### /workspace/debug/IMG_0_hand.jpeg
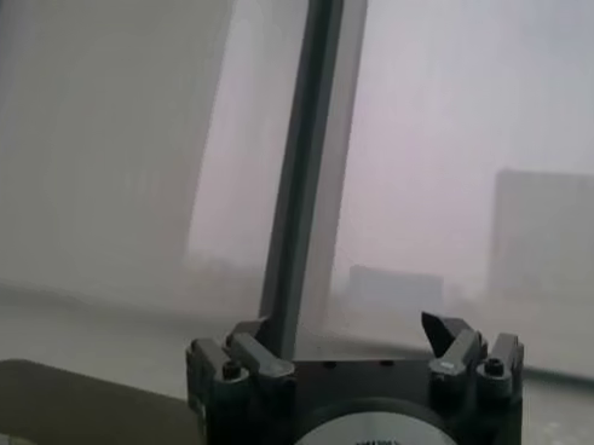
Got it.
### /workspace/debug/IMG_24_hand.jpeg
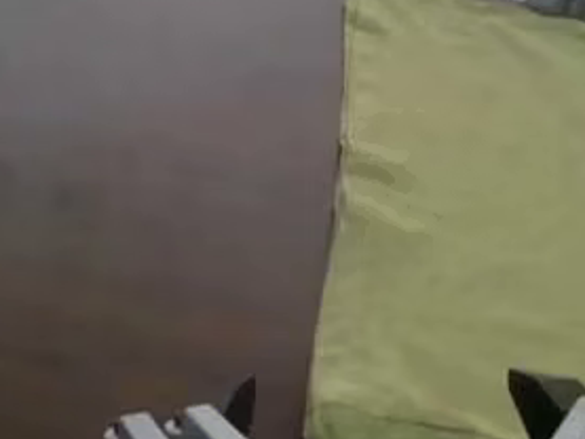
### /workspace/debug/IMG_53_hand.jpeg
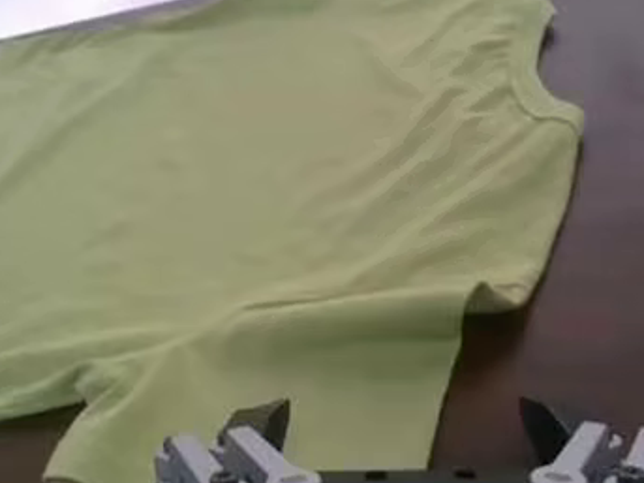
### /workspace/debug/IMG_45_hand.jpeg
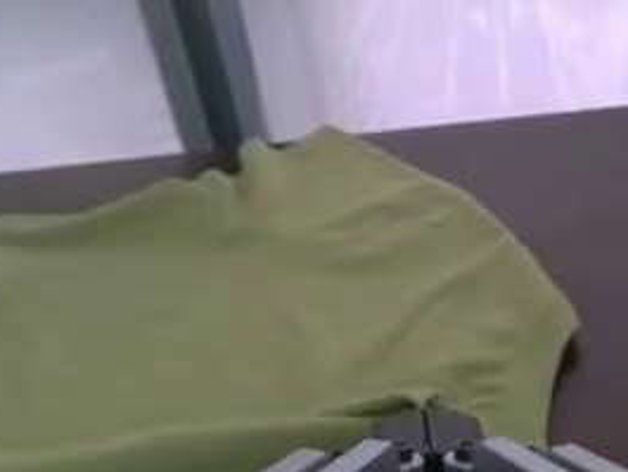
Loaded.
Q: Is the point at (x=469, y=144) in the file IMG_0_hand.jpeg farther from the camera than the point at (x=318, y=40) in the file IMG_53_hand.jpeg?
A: yes
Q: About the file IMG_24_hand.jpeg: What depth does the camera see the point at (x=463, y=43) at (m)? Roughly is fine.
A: 0.56m
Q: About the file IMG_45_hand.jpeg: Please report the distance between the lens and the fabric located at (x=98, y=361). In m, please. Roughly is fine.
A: 0.49m
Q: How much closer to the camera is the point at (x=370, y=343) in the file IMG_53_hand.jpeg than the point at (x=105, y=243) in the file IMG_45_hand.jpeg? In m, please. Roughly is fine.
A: 0.27m
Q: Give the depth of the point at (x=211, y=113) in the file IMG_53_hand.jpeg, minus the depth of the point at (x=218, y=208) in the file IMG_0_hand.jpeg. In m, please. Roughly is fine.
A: -0.53m
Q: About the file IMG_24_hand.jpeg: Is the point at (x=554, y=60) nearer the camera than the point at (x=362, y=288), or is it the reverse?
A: the point at (x=362, y=288)
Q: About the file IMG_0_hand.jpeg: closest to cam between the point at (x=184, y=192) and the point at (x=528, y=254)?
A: the point at (x=528, y=254)
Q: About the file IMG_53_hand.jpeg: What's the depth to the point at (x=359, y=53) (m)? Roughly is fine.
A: 0.52m
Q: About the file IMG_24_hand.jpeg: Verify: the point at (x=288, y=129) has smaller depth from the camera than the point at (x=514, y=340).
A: no
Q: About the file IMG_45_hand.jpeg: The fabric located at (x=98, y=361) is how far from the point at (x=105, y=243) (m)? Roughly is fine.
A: 0.13m
